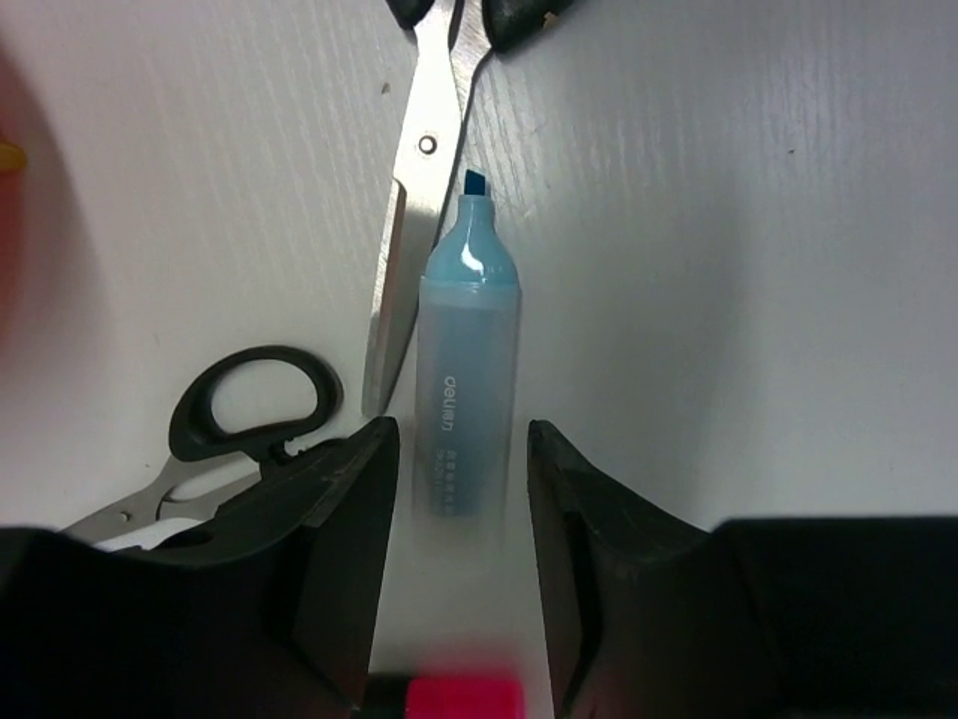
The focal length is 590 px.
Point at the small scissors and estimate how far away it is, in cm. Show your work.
Position in the image: (201, 445)
Edge pixels: (171, 424), (242, 492)
Size in pixels = √((242 - 171)² + (492 - 424)²) = 98 px
Physical size ≈ 2.7 cm
Depth = focal length × physical size / size in pixels = 590 × 2.7 / 98 = 16.3 cm
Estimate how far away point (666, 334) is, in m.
0.146
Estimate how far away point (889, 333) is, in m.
0.142
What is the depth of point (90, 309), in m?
0.159
